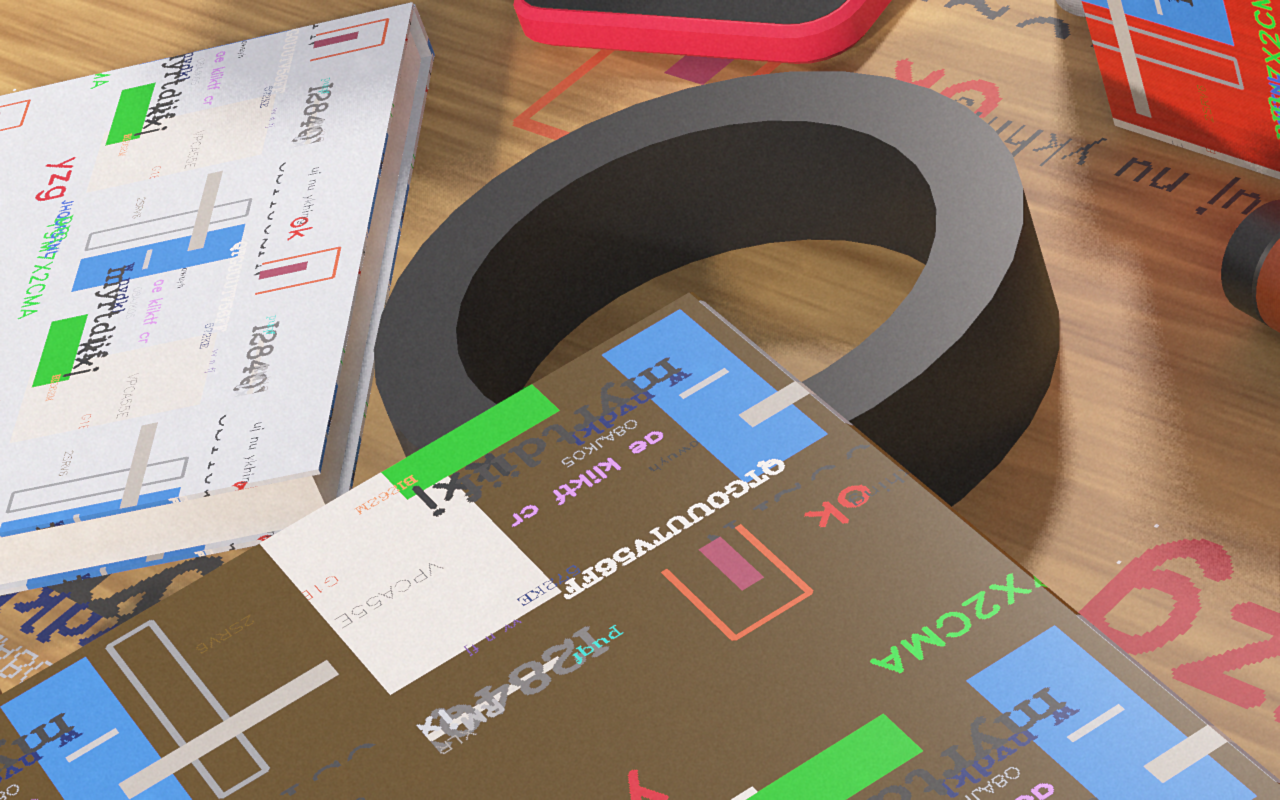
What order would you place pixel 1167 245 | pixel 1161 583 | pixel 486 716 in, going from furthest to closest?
1. pixel 1167 245
2. pixel 1161 583
3. pixel 486 716

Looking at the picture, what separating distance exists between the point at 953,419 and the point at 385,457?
103mm

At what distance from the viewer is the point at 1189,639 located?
0.516 meters

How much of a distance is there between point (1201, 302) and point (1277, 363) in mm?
21

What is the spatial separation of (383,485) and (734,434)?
48 millimetres

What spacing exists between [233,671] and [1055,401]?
148 mm

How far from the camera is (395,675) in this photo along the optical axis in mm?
465

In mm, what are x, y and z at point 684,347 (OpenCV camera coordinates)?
(6, -7, 501)

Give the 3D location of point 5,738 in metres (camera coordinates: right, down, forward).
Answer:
(-0.080, 0.043, 0.478)

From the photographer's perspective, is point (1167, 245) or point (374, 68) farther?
point (374, 68)

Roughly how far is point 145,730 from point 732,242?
0.179m

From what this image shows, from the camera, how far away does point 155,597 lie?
59.3 centimetres

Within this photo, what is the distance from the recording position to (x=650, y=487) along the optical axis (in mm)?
480

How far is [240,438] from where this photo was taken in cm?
59.8

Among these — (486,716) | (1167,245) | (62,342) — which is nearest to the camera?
(486,716)

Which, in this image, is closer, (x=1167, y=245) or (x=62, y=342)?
(x=1167, y=245)

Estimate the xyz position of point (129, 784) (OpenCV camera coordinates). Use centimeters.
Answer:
(-6.2, 4.7, 46.4)

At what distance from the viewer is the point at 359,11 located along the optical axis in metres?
0.719

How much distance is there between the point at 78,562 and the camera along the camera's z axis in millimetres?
602

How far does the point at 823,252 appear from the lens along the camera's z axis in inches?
24.11

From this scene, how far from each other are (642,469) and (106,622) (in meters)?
0.139

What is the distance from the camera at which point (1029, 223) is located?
0.567 metres

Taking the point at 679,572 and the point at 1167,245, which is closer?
the point at 679,572
